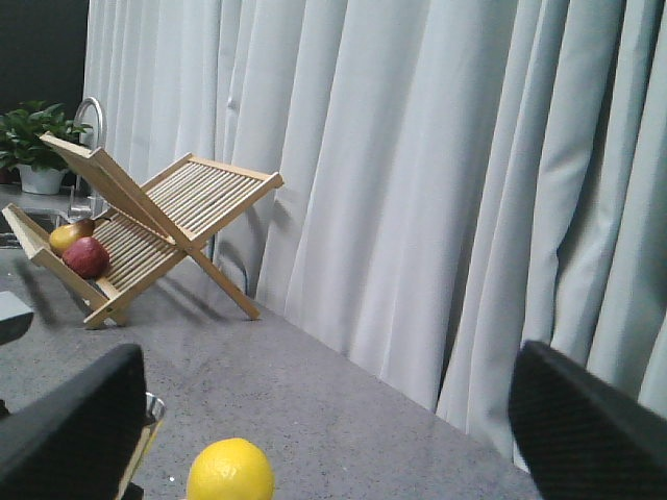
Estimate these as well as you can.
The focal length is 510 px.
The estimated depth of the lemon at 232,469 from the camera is 37.2 cm.
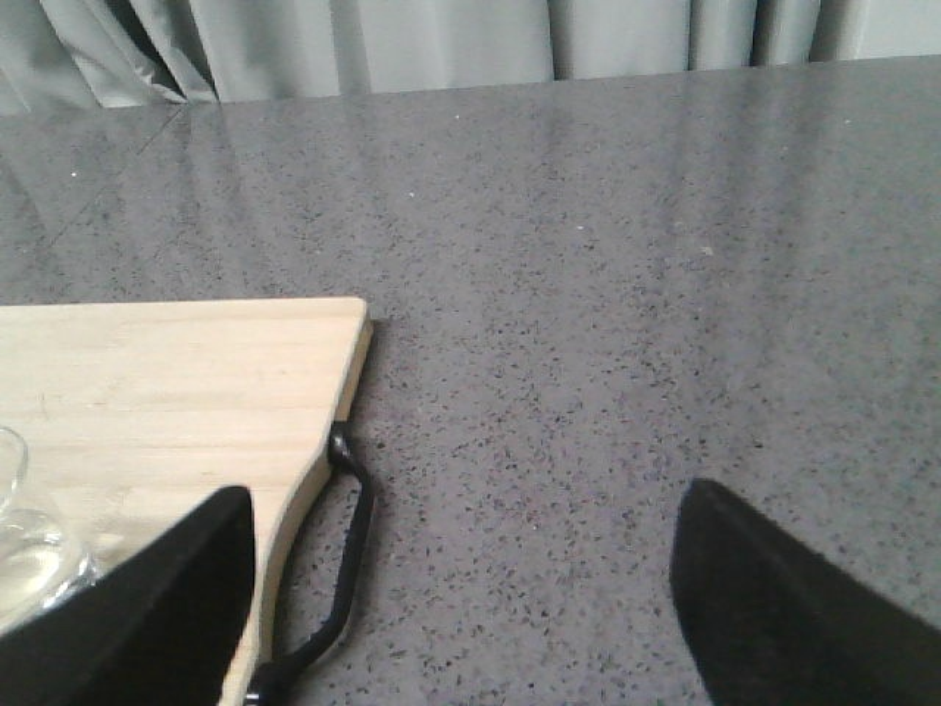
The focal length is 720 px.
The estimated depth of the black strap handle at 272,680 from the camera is 20.4 cm.
